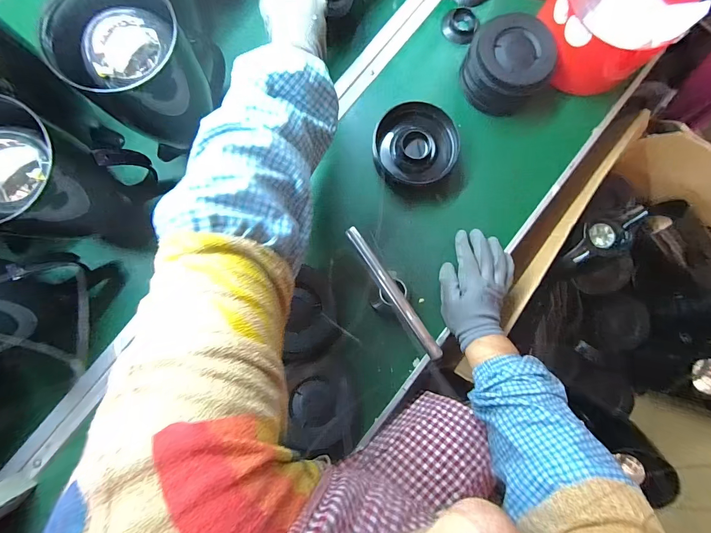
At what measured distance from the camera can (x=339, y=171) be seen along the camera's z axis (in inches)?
20.39

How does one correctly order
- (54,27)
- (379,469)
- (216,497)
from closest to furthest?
1. (216,497)
2. (54,27)
3. (379,469)

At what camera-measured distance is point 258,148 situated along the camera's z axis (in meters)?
0.28

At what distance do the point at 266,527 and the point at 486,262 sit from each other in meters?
0.41

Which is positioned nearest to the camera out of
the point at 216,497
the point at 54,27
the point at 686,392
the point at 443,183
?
the point at 216,497

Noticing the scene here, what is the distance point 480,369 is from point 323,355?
20.7cm

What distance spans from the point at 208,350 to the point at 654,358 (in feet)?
2.94

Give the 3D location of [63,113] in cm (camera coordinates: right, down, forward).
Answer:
(-38.1, -19.9, 43.3)

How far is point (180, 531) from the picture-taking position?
0.472 ft

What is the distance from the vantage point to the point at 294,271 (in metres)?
0.32

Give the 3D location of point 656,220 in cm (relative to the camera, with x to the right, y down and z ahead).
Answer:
(63.0, -9.6, 69.5)

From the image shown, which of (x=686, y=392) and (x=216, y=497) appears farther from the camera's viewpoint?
(x=686, y=392)

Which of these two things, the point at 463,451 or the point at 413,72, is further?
the point at 413,72

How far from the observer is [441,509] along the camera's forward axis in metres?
0.40

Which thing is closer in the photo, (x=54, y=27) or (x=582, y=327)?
(x=54, y=27)

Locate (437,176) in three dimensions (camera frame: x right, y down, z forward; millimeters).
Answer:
(121, -133, 489)

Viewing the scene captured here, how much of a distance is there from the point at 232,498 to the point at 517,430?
31.2 centimetres

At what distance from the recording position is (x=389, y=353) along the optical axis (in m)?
0.49

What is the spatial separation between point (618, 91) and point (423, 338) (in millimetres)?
514

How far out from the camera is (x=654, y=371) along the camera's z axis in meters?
0.71

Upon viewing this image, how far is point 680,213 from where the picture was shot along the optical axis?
66.2cm

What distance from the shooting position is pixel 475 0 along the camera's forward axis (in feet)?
1.75

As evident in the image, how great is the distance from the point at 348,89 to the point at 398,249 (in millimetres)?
261
